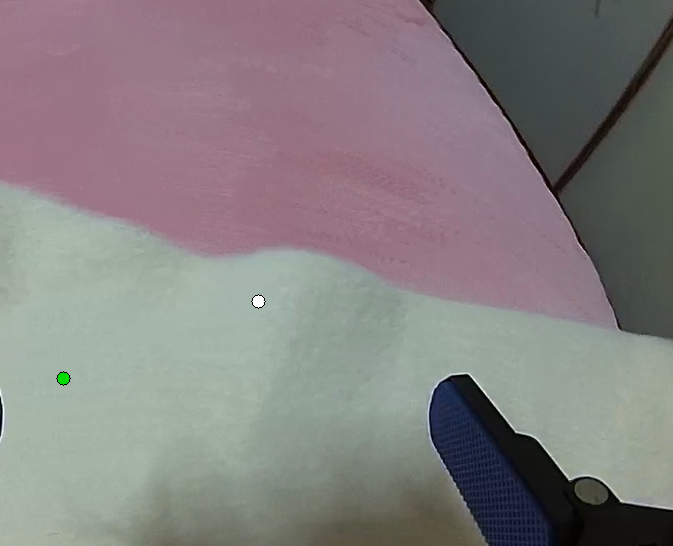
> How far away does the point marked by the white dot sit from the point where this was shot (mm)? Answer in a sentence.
The depth is 267 mm.
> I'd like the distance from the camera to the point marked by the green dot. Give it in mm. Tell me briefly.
229 mm or so.
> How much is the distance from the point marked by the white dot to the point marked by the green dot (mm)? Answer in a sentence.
It's about 108 mm.
